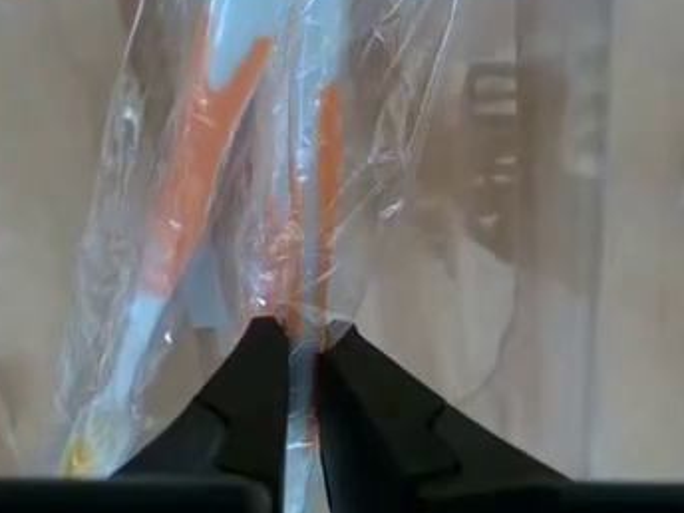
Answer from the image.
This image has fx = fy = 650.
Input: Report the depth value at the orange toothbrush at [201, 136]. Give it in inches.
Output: 5.0 in
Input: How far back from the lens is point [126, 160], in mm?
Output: 133 mm
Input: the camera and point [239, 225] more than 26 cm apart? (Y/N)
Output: N
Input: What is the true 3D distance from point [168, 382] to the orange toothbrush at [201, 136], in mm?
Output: 64 mm
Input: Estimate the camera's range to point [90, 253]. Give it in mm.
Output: 141 mm
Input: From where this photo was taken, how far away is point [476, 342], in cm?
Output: 15.6 cm
